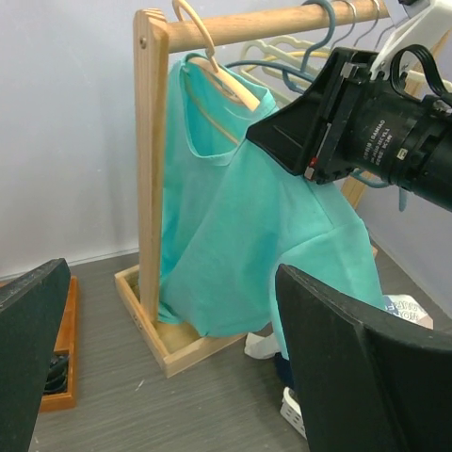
Relative to my fingertips, how far to the side is the t-shirt at (240, 217)? A rough figure will do. Tell me briefly.

Estimate: 72 millimeters to the right.

Would moving the gripper 400 millimeters in its pointing direction leave it still before the t-shirt at (240, 217)? (yes/no)

no

